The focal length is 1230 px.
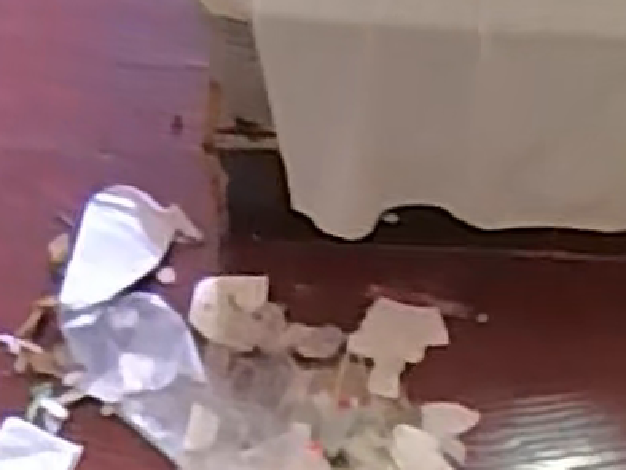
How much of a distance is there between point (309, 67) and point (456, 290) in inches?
15.03

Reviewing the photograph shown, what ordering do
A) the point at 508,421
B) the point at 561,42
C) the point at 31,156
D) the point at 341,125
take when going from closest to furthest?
1. the point at 561,42
2. the point at 341,125
3. the point at 508,421
4. the point at 31,156

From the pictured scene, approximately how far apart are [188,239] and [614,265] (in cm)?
53.0

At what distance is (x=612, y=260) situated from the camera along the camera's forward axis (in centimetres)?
150.2

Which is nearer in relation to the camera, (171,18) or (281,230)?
(281,230)

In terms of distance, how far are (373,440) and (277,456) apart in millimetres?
116

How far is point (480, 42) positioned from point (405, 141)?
166 millimetres

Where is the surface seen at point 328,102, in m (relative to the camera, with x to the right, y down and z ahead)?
(0.018, -0.139, 1.316)

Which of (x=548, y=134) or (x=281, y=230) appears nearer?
(x=548, y=134)

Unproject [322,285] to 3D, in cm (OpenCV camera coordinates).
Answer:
(1.2, 6.4, 153.0)

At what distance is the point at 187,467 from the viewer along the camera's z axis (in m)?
1.419

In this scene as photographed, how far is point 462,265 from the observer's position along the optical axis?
152.0cm

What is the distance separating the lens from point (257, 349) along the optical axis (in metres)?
1.488

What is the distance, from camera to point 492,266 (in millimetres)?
1521

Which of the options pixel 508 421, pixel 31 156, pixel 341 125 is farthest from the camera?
pixel 31 156

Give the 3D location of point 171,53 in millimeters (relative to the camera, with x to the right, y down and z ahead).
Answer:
(-198, -254, 1773)

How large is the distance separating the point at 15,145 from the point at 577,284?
0.757 meters

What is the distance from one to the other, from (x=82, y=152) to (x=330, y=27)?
0.563m

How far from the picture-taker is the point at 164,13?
1.793 m

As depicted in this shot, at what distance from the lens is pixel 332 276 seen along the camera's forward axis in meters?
1.527

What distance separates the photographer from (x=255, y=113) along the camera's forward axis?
1.356 meters

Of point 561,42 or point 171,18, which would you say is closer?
point 561,42

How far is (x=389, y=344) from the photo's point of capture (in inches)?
58.70
